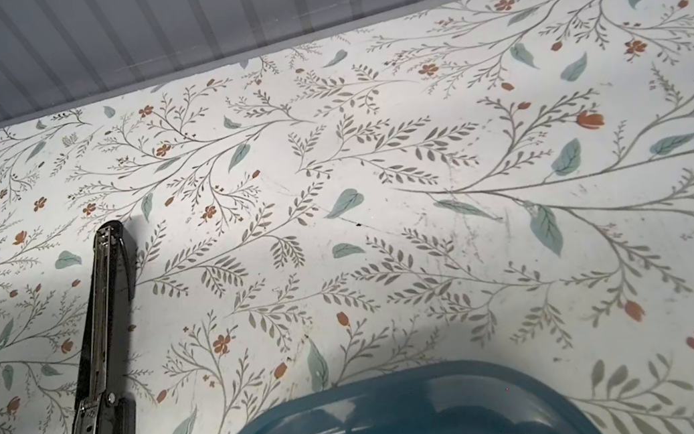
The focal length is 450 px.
depth reading for the spot at pixel (x=460, y=199) ... 0.329 m
depth reading for the spot at pixel (x=523, y=29) ... 0.409 m
depth reading for the spot at pixel (x=462, y=24) ... 0.430 m
